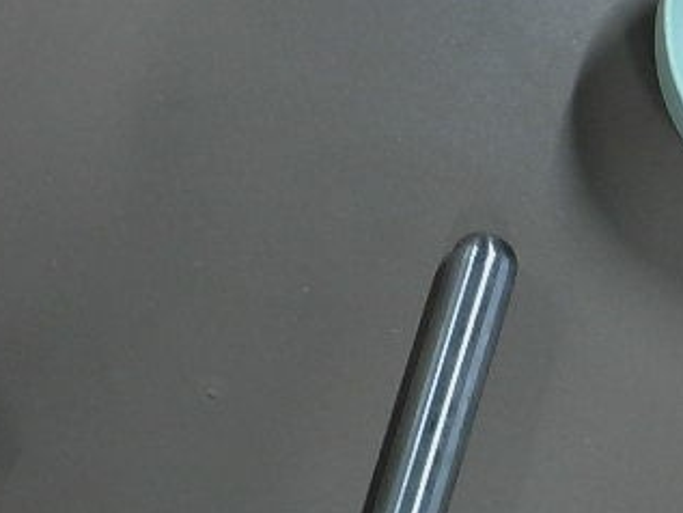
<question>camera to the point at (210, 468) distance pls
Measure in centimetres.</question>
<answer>35.4 centimetres</answer>
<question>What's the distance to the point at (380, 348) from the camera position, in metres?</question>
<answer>0.359 metres</answer>
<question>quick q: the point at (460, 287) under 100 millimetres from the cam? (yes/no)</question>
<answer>no</answer>
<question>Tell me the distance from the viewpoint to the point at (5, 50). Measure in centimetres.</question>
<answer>36.6 centimetres</answer>
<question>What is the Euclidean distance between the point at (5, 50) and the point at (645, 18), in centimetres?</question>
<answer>23.8 centimetres</answer>
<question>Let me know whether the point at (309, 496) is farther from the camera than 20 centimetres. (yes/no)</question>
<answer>yes</answer>
